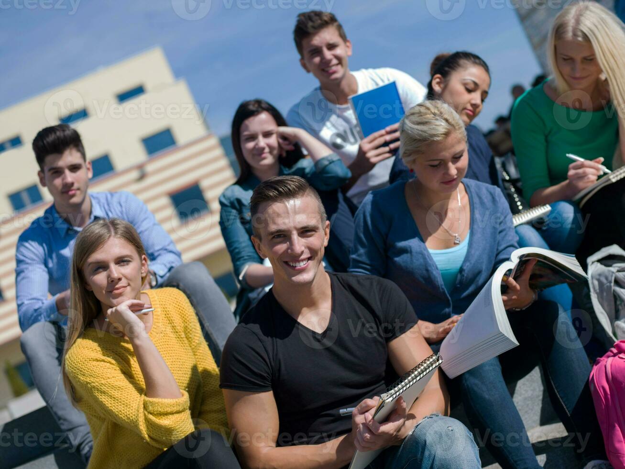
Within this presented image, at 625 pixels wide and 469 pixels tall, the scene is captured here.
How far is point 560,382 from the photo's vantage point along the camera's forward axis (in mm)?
2705

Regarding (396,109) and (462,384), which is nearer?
(462,384)

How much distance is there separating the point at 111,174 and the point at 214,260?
5244mm

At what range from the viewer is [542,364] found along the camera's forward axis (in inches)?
111

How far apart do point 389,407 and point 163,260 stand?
6.88ft

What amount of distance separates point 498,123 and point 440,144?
236 inches

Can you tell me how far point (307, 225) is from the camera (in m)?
2.55

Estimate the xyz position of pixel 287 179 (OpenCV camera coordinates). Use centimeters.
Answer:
(-11, -23, 263)

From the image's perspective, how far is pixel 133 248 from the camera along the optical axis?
2.93 meters

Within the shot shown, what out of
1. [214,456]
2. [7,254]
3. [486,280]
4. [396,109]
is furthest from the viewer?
[7,254]

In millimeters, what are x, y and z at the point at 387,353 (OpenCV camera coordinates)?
(314, 501, 2584)

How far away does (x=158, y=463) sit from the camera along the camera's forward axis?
241 centimetres

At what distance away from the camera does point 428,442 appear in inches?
89.4

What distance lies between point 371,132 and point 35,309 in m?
2.34

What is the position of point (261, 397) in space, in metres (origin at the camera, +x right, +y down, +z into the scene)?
(-0.20, 0.63, 2.39)

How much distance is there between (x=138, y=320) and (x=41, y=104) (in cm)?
2597

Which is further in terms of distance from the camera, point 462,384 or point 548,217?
point 548,217

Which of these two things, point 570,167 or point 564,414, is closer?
point 564,414

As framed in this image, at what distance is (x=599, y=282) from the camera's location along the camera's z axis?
9.84ft

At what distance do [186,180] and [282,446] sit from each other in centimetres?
2192

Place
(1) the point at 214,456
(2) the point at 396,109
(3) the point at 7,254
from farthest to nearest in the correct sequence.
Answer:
(3) the point at 7,254 → (2) the point at 396,109 → (1) the point at 214,456

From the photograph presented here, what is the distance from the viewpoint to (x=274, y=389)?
8.07 ft

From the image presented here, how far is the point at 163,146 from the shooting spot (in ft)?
85.1
